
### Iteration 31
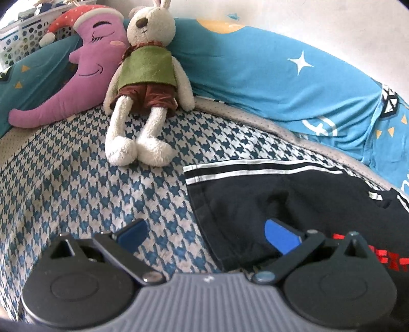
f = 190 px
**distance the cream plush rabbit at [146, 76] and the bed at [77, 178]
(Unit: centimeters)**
19.3 cm.

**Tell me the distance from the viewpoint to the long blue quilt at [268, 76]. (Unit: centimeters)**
30.6 cm.

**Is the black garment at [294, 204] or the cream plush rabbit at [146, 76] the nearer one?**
The black garment.


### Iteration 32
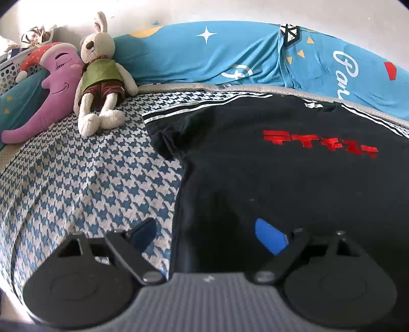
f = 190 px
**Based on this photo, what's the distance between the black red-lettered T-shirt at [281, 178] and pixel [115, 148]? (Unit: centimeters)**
25.4 cm.

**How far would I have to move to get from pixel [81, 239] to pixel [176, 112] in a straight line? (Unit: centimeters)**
28.8 cm.

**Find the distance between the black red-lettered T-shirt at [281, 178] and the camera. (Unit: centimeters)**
21.1 cm.

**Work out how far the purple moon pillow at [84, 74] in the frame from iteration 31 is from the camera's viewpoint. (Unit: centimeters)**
27.8 cm.


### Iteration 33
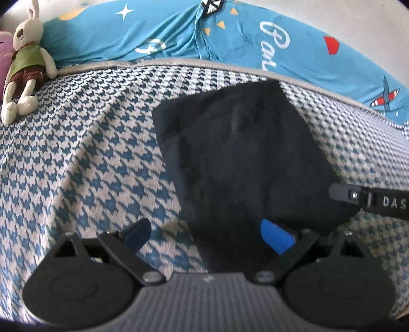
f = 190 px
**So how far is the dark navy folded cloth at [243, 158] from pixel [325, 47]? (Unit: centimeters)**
44.9 cm.

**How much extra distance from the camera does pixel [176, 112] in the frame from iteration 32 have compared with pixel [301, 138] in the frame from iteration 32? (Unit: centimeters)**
6.8 cm.

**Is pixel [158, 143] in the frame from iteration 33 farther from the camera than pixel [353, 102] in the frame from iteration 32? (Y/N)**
N.

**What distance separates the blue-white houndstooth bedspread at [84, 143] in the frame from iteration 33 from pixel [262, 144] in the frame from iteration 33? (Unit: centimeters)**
20.9 cm.

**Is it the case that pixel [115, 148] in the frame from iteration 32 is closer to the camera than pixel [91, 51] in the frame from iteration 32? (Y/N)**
Y.

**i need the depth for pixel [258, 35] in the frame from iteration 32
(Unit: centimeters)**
34.4 cm.

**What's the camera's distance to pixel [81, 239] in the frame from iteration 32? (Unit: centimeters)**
7.7 cm.

